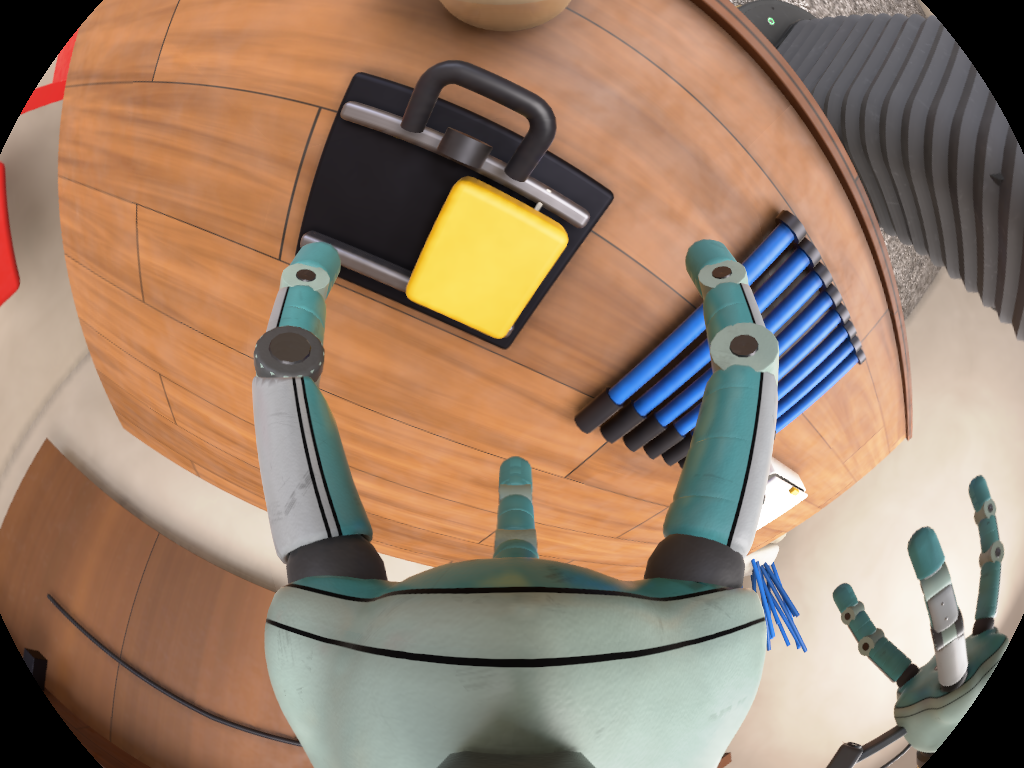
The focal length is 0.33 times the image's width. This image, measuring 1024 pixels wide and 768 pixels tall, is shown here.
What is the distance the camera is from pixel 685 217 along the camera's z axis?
19.1 cm

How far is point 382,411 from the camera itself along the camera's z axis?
31.4 centimetres

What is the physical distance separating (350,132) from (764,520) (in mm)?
706

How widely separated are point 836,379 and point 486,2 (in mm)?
450

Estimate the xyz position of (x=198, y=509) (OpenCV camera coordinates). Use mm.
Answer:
(-1166, 467, 809)

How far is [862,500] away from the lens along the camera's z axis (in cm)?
99.1

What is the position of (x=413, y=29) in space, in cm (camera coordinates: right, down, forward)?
(-5.7, -20.4, 11.1)

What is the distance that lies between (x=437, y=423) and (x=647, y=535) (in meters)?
0.44

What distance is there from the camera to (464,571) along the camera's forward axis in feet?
0.10

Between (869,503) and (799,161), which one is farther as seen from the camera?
(869,503)

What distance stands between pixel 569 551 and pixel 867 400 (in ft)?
1.90

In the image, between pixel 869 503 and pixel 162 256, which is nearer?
pixel 162 256

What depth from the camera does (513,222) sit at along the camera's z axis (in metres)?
0.15

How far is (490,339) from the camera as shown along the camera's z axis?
0.815 feet

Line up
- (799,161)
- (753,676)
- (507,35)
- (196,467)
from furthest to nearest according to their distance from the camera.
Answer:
(196,467) → (799,161) → (507,35) → (753,676)

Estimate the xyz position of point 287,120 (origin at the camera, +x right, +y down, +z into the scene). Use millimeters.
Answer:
(-147, -173, 139)

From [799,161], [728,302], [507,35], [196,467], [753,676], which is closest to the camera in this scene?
[753,676]

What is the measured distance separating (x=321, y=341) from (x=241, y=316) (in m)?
0.26

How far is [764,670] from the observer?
39.23 inches

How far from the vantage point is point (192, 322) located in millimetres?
234

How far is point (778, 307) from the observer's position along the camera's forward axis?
21.9 centimetres

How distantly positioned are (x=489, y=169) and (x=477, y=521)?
1.461ft

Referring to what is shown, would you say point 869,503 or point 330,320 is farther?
point 869,503
